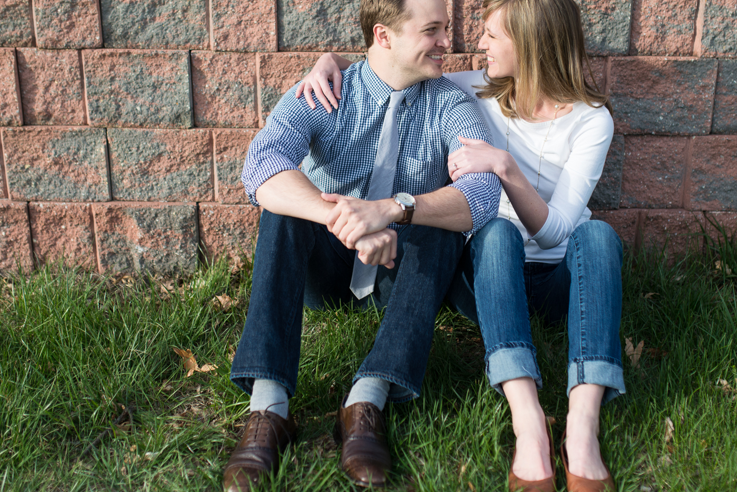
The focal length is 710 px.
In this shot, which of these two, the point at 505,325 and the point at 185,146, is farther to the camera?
the point at 185,146

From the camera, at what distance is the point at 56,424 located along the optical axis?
7.93ft

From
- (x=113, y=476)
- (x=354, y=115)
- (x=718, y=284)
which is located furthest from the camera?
(x=718, y=284)

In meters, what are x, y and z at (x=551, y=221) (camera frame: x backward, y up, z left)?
(-2.49, 0.09, -0.65)

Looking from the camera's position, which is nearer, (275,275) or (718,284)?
(275,275)

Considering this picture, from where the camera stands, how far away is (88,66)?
3.07 m

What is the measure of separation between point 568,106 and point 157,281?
1968 millimetres

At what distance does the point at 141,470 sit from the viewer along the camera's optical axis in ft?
7.36

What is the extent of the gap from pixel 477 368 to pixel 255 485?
0.95 metres

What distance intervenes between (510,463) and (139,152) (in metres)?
2.05

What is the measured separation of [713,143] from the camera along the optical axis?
3.07m

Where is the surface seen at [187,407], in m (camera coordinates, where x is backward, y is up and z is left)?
(-2.55, -0.56, 0.63)

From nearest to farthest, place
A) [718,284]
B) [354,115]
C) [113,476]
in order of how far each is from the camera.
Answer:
[113,476], [354,115], [718,284]

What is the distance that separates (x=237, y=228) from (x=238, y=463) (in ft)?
4.45

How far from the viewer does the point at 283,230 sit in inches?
92.8

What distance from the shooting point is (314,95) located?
2.65 m

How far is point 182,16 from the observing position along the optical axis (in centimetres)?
300

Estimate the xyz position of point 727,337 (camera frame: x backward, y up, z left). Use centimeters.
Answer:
(-264, -34, -135)

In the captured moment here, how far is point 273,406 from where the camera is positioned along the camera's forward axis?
2.27 meters

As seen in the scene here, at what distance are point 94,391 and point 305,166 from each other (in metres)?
1.11

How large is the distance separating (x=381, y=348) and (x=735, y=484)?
1.09 metres

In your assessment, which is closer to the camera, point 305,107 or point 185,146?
point 305,107

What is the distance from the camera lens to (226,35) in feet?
9.93
